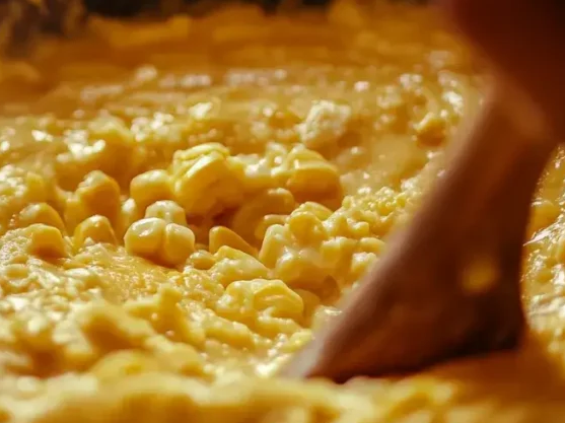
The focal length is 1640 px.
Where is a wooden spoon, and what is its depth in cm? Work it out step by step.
Position in the image: (445, 261)
Opposite edges: (344, 379), (542, 126)
Span in the image = sqrt((542 - 344)^2 + (379 - 126)^2) = 321 px
Actual span ≈ 7.5 cm
Distance from the camera = focal length * actual span / span in the image = 1640 * 7.5 / 321 = 38.3 cm
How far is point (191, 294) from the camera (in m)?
0.447
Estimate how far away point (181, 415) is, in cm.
35.4
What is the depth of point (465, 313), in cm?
38.6
